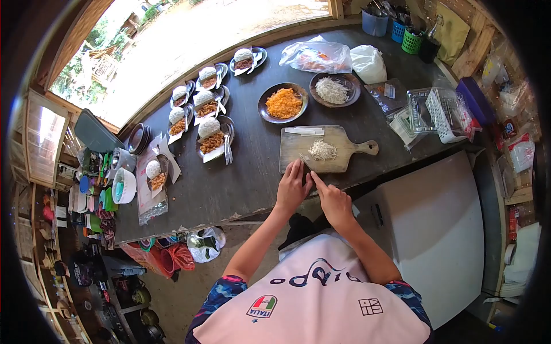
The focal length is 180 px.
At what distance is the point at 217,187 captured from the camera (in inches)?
24.64

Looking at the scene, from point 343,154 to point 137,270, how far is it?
304.5cm

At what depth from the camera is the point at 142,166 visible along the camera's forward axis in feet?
2.664

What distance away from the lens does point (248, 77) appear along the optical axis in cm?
69.4

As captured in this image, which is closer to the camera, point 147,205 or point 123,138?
point 147,205

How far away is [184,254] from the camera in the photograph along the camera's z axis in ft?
4.382

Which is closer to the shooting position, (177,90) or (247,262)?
(247,262)

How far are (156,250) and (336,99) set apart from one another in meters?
2.036

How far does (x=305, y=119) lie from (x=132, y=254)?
73.85 inches

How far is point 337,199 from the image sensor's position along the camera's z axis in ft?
1.377

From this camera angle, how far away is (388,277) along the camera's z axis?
0.332m

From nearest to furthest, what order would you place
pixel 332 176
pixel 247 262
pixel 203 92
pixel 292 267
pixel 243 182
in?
pixel 292 267, pixel 247 262, pixel 332 176, pixel 243 182, pixel 203 92

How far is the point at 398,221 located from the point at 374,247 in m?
0.263

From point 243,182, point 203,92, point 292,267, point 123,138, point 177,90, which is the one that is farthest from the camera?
point 123,138

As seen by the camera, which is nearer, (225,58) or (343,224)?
(343,224)

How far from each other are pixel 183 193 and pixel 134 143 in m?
0.568

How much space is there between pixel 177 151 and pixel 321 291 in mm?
808

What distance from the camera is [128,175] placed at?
27.90 inches

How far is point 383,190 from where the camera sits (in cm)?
56.0

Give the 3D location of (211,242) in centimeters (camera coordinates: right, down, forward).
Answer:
(-55.4, 52.5, 133.4)

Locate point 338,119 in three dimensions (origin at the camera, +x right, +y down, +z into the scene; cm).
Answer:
(20.9, -20.9, 56.2)

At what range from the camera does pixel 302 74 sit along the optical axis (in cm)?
62.9

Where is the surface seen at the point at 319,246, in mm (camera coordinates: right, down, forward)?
(109, 175, 429)
